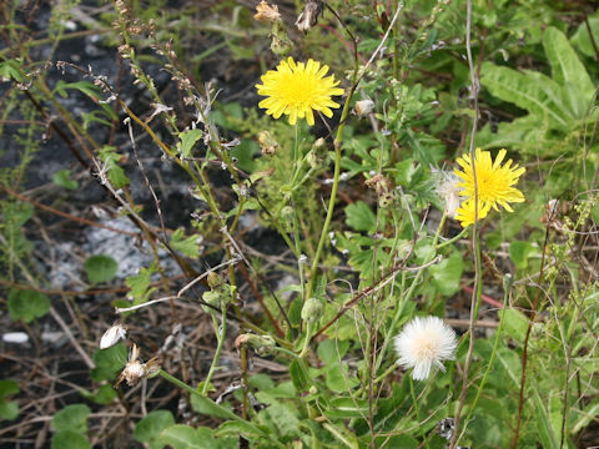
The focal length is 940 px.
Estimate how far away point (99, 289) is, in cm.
62.4
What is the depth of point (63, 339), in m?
0.602
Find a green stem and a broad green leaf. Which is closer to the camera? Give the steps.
Green stem: at (489, 363), depth ≈ 37.7 cm
Broad green leaf: at (568, 70), depth ≈ 61.1 cm
Depths: 37.7 < 61.1
Closer: green stem
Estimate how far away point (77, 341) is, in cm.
59.9
